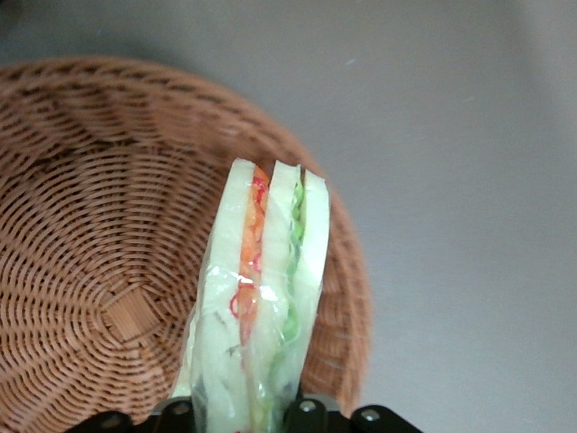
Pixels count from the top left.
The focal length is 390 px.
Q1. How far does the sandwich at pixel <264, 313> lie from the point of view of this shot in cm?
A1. ~13.1 centimetres.

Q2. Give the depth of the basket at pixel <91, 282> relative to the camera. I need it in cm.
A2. ~25.0 centimetres.

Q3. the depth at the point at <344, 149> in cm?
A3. ~27.7 centimetres.

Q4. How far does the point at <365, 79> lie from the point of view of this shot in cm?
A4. ~27.6 centimetres.

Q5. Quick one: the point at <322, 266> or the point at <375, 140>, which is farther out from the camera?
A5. The point at <375, 140>.

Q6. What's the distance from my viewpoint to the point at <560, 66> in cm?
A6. ~29.1 centimetres.

